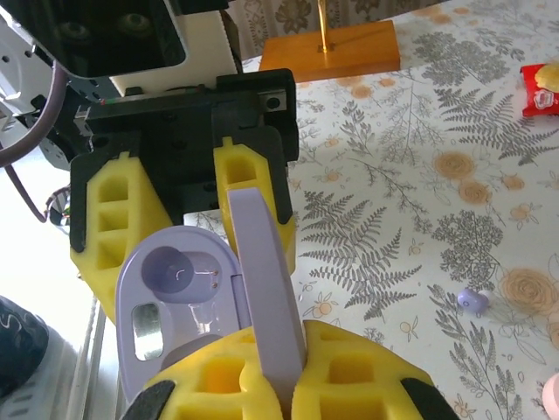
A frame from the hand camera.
Where along the depth axis is point (233, 70), counting from the camera, in inches?
Answer:
5.9
How far away from the viewer does point (452, 380) sit, in inches?
Answer:
9.7
hey which is further back, point (272, 270) or the lilac earbud at pixel (472, 300)
Answer:
lilac earbud at pixel (472, 300)
Does the camera see point (444, 323) at a greater distance than point (385, 155)? Yes or no?
Answer:
No.
